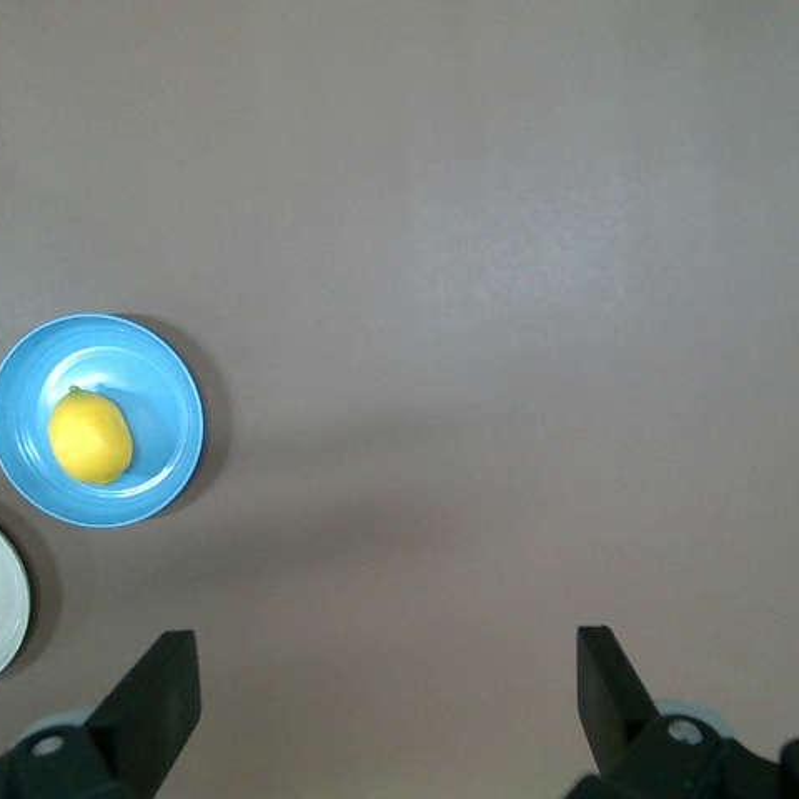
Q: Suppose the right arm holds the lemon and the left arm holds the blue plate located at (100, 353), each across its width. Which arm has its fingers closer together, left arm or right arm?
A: Right arm
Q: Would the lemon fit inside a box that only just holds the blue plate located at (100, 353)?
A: Yes
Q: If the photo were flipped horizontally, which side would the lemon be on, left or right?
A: Right
